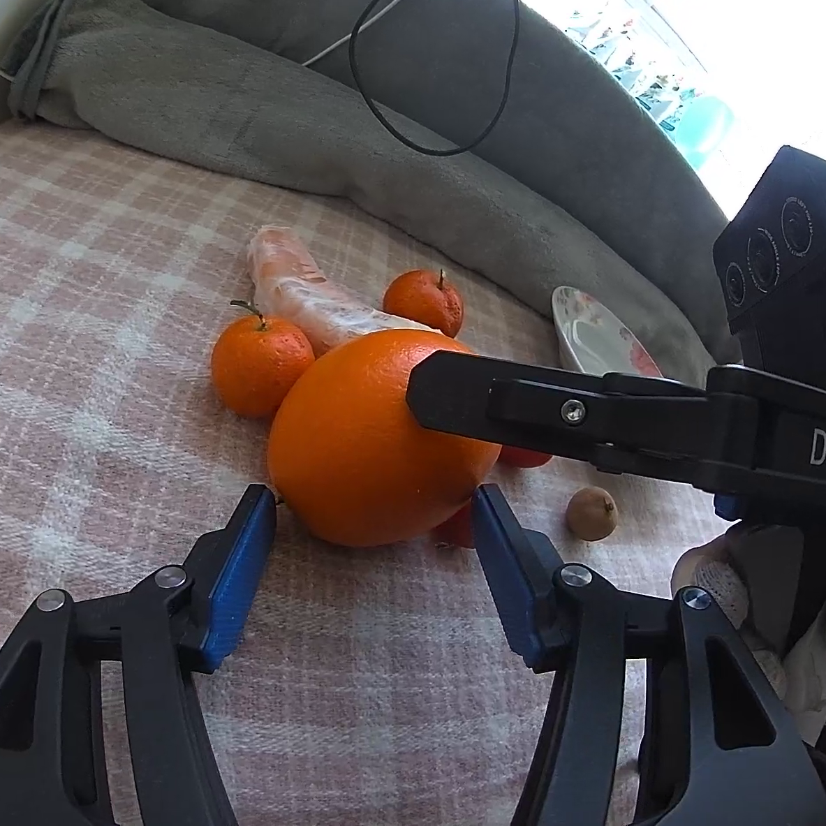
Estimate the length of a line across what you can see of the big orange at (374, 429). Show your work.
Physical size ≈ 5.8 cm
Endpoints: (347, 343), (409, 538)
Size in pixels = √((409 − 347)² + (538 − 343)²) = 205 px
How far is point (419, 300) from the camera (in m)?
0.200
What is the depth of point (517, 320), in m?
0.308
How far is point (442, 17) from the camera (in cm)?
20.7
